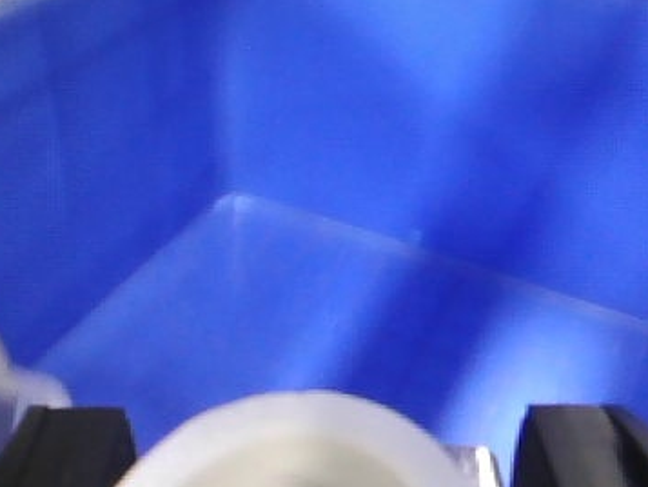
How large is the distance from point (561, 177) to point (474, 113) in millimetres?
49

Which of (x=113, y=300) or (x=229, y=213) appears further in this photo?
(x=229, y=213)

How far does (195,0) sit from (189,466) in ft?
1.137

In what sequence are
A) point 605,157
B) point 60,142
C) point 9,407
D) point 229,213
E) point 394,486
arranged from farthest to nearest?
point 229,213 → point 605,157 → point 60,142 → point 9,407 → point 394,486

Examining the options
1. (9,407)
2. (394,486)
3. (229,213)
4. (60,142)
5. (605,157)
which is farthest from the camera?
(229,213)

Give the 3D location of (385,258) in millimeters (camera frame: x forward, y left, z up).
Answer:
(453, -31, -8)

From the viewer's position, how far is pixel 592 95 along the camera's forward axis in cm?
38.0

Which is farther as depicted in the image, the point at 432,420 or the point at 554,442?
the point at 432,420

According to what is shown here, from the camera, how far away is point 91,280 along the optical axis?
1.313ft

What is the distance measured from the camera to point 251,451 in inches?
3.41

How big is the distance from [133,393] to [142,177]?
0.098 metres

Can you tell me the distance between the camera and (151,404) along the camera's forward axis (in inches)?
14.90

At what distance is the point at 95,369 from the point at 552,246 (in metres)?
0.217

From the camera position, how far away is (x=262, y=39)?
1.403 feet

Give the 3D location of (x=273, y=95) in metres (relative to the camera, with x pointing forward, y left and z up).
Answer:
(0.443, 0.025, 0.074)

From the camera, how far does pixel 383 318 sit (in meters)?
0.422

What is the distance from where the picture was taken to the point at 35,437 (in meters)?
0.098

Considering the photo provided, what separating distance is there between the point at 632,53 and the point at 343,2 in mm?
126

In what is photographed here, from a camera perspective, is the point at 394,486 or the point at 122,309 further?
the point at 122,309

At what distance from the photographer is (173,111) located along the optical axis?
415mm

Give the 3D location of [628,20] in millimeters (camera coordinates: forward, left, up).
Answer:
(360, -122, 89)

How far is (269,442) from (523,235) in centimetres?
35.8

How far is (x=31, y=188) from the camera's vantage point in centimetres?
34.1
